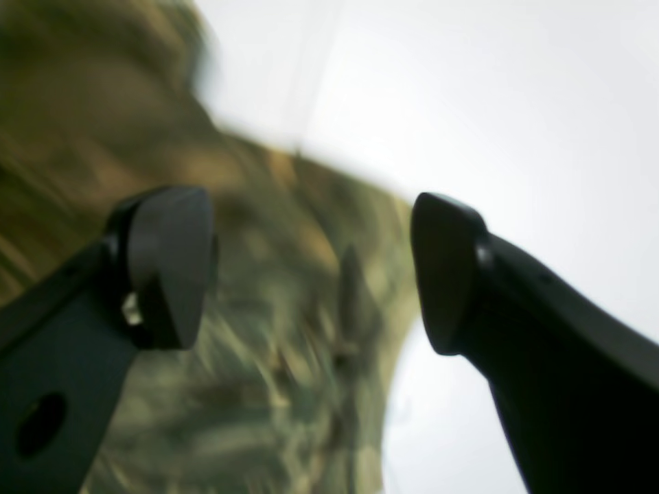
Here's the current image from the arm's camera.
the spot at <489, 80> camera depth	214 millimetres
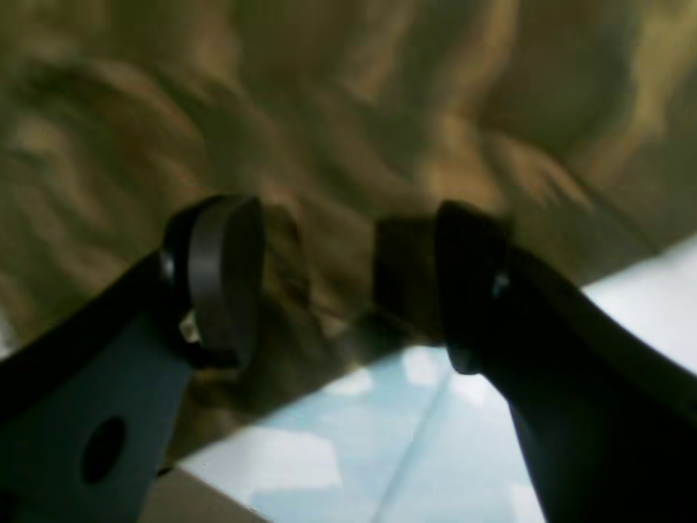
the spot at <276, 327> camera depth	154 millimetres
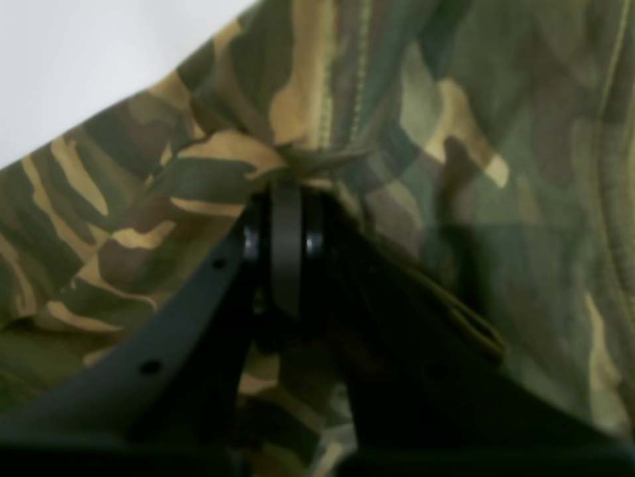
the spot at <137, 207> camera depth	129 millimetres
